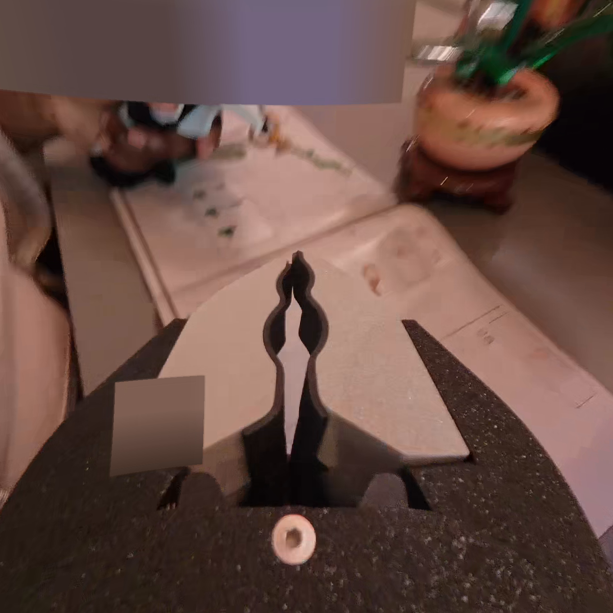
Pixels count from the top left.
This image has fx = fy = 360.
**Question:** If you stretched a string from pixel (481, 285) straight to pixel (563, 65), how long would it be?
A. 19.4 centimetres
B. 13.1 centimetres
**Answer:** A

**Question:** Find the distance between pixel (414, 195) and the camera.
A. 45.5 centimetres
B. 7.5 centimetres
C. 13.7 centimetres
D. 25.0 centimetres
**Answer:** D

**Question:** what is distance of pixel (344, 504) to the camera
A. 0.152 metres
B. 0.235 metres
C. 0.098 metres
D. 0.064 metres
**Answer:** A

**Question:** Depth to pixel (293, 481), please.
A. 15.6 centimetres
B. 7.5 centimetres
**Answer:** A

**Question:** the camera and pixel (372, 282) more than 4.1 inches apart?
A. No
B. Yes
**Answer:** B

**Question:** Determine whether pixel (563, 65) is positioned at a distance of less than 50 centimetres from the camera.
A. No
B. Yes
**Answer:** B

